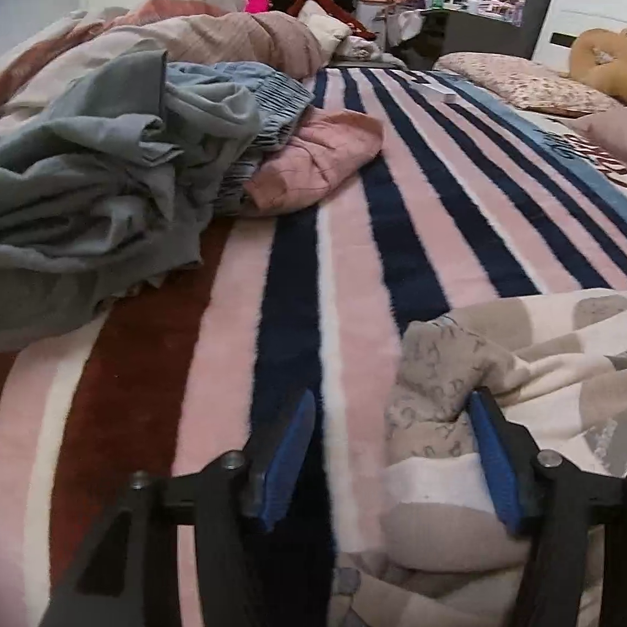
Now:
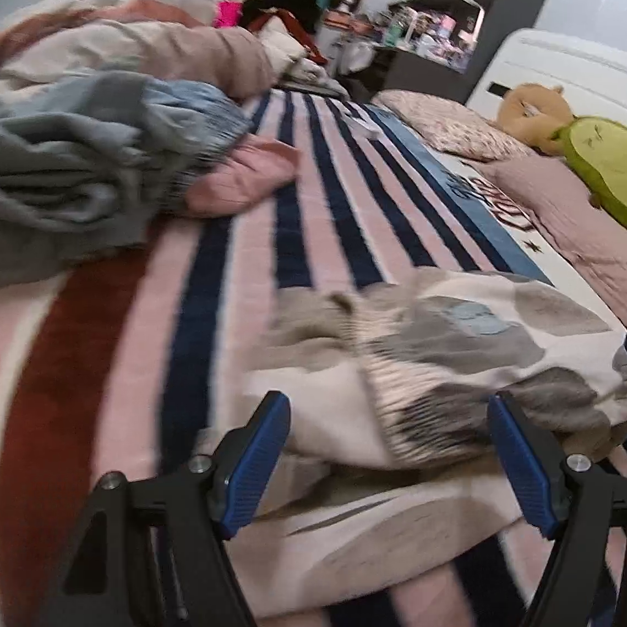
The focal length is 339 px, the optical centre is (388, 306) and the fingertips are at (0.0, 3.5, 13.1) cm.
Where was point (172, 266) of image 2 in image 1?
[244, 287]
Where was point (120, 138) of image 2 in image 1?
[135, 131]
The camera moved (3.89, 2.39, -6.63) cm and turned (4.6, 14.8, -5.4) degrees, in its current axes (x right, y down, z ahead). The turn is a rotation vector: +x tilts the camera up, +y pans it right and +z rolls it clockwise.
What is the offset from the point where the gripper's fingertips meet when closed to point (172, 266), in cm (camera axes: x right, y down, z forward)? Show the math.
Same point in image 1: (244, 287)
Lens distortion: too large to triangulate
Depth ≈ 22.4 cm
Right of the camera ≈ -16.9 cm
Down from the camera ≈ -3.1 cm
From the fingertips = (right, down, depth) - fingertips = (-16.9, -3.1, 22.4) - (0.0, 3.5, 13.1) = (-16.9, -6.6, 9.3) cm
Between the fingers? no
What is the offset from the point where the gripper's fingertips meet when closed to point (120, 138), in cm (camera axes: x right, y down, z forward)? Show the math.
Same point in image 1: (135, 131)
Lens distortion: too large to triangulate
Depth ≈ 14.7 cm
Right of the camera ≈ -17.4 cm
Down from the camera ≈ -10.9 cm
From the fingertips = (right, down, depth) - fingertips = (-17.4, -10.9, 14.7) - (0.0, 3.5, 13.1) = (-17.4, -14.4, 1.6) cm
Between the fingers? no
